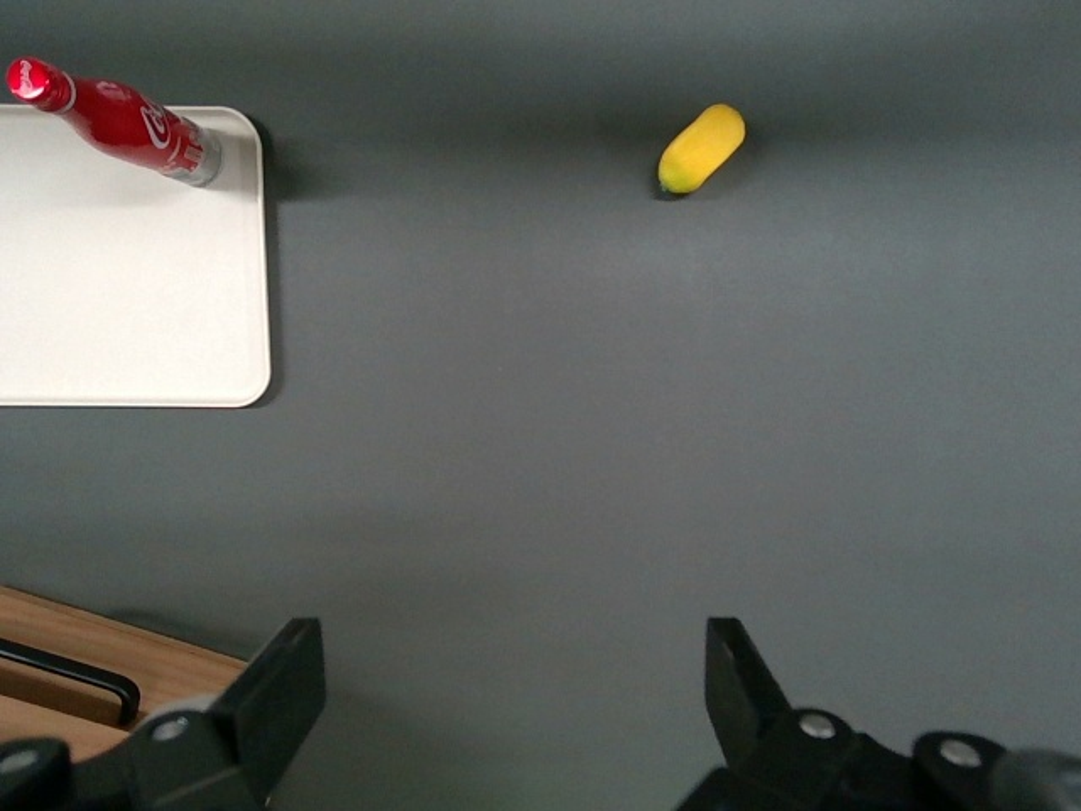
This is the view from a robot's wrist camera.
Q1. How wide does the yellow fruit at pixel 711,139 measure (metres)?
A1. Roughly 0.042 m.

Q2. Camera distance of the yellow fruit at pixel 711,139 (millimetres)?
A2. Roughly 534 mm.

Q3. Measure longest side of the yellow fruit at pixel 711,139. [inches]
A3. Roughly 3.3 in.

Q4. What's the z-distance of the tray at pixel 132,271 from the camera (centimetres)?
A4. Roughly 59.2 cm.

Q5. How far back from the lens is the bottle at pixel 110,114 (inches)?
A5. Roughly 17.5 in.

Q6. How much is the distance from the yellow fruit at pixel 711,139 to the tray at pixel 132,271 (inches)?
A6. Roughly 20.8 in.

